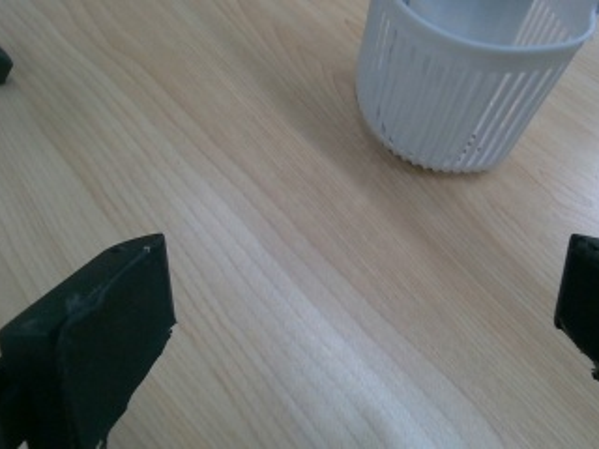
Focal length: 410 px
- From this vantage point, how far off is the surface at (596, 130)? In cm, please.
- about 27.4 cm
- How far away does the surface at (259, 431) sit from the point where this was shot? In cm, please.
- about 16.9 cm
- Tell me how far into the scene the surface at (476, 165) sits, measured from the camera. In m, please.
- about 0.232 m
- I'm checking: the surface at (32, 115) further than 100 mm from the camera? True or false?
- true
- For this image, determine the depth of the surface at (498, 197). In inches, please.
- about 9.3 in
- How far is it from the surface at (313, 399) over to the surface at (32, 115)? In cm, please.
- about 23.8 cm
